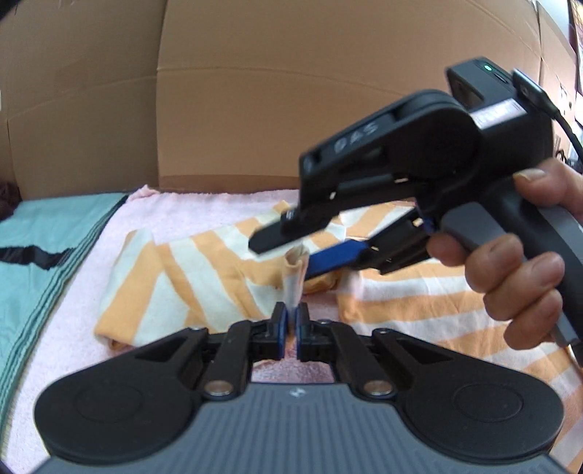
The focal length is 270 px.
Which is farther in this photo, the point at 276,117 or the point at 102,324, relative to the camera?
the point at 276,117

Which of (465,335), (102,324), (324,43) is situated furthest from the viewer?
(324,43)

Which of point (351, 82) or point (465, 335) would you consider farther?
point (351, 82)

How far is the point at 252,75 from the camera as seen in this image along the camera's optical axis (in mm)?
272

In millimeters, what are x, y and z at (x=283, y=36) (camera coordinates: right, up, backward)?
(-19, 239, -251)

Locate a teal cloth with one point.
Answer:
(44, 255)

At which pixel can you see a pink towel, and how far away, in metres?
(204, 215), 0.298 metres

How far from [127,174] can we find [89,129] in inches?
3.94

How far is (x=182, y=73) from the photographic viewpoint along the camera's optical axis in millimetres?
249

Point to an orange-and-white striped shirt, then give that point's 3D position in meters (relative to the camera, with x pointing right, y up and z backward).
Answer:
(204, 277), at (-0.075, -0.029, -0.204)

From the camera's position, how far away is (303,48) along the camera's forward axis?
264mm

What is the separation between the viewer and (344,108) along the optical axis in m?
0.32

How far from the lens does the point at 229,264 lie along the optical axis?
0.720 feet

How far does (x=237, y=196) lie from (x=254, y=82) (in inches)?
5.80

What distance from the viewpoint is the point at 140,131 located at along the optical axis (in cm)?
31.0

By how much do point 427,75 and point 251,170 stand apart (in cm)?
28.7

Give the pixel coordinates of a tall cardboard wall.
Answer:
(255, 91)

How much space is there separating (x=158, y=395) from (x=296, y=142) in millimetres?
329

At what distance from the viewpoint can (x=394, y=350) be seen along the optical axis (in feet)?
0.25

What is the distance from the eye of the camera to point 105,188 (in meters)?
0.34

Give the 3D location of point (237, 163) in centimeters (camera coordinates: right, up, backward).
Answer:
(-8.0, 10.0, -33.4)
